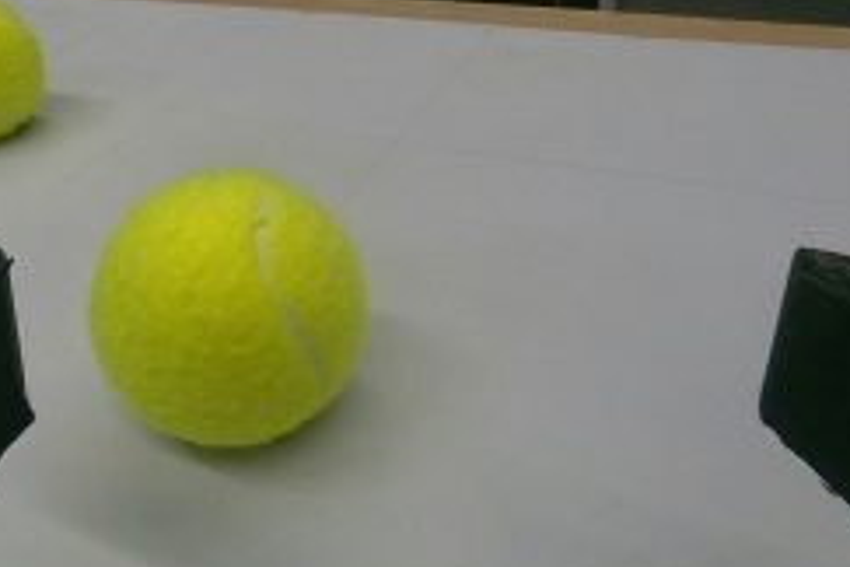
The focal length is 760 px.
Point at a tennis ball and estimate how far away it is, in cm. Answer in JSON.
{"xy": [229, 278], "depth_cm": 15.7}
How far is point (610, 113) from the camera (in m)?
0.332
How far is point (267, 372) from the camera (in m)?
0.161
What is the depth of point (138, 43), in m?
0.454
